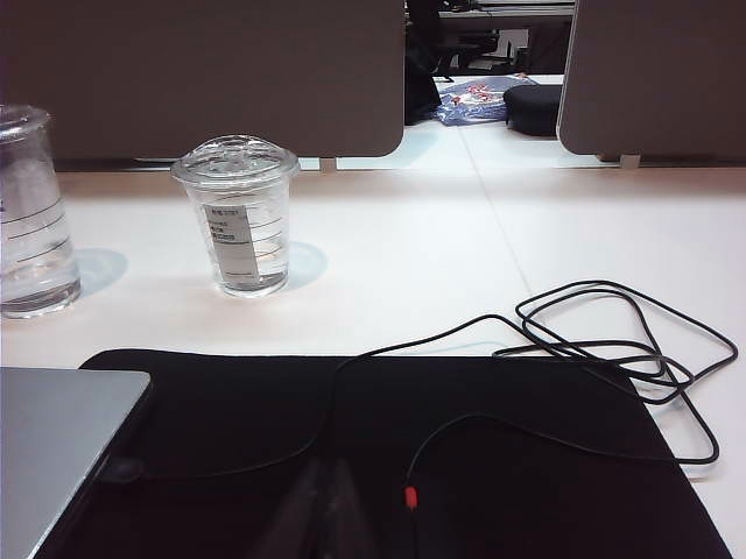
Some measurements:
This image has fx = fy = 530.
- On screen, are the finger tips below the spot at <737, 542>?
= no
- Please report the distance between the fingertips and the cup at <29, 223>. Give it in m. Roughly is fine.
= 0.39
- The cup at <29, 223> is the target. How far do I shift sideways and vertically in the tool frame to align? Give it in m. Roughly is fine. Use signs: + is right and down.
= [-0.25, 0.09]
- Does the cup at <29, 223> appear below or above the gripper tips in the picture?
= above
